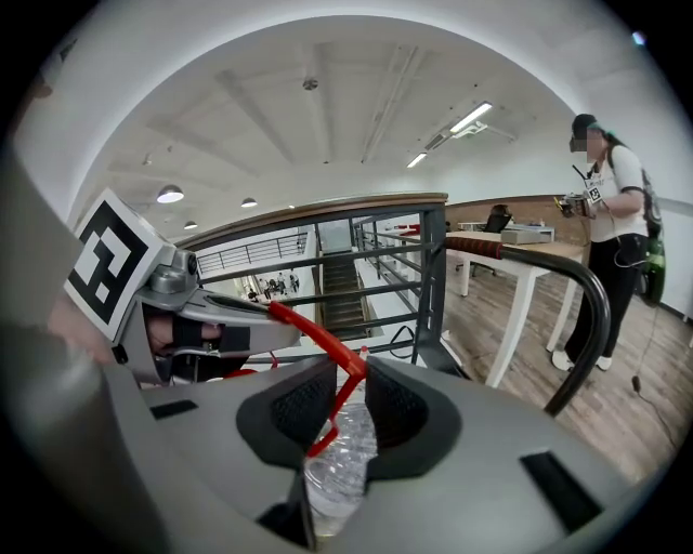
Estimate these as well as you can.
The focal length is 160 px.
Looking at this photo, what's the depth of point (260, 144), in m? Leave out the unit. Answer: 3.39
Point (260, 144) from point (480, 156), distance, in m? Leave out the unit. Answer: 5.92
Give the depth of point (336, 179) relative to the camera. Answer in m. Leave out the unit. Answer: 5.48
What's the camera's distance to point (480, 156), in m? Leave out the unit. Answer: 3.04
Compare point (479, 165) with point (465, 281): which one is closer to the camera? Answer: point (465, 281)
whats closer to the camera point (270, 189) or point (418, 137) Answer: point (418, 137)
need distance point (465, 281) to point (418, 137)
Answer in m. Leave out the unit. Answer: 4.42
